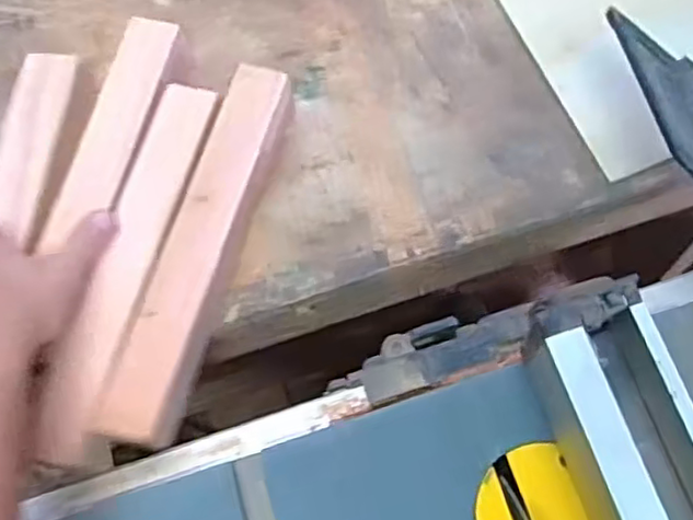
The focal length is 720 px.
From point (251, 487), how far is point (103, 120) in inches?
11.93

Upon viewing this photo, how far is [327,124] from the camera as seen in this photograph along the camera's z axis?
617mm

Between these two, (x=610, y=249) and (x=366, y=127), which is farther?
(x=610, y=249)

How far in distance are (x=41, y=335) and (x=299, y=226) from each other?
0.204 metres

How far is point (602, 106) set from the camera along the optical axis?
0.601 metres

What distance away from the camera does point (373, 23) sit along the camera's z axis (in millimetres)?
653

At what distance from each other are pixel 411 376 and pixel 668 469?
0.189 m

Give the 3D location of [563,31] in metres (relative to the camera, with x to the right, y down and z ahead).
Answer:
(0.200, -0.206, 0.644)

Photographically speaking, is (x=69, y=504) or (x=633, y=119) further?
(x=633, y=119)

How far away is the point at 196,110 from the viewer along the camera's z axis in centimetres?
58.6

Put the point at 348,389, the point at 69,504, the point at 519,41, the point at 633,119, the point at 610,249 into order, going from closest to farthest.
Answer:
the point at 69,504, the point at 348,389, the point at 633,119, the point at 519,41, the point at 610,249

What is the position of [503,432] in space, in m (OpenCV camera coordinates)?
(0.113, 0.123, 0.494)

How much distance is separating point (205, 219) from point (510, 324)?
0.237 metres

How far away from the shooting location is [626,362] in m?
0.490

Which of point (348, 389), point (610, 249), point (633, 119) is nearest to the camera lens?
point (348, 389)

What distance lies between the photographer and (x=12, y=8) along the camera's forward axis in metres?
0.694

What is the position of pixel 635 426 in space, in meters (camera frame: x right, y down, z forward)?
(0.206, 0.118, 0.483)

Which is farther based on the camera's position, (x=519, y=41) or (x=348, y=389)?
(x=519, y=41)

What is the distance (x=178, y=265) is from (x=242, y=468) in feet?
0.493

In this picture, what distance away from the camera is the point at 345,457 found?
50.2 centimetres

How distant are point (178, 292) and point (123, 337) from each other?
4.8 centimetres

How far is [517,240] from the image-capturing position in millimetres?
586

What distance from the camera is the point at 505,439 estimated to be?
49.2 cm
